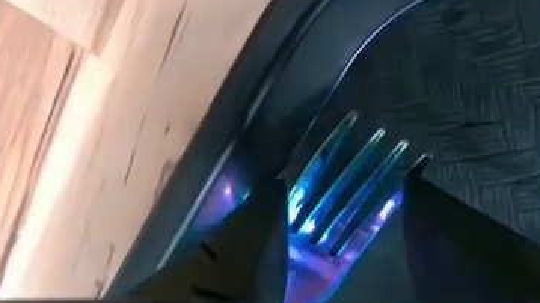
the point at column 495, row 186 or the point at column 26, row 52 nearer camera ... The point at column 495, row 186
fork position in the image ... column 332, row 204
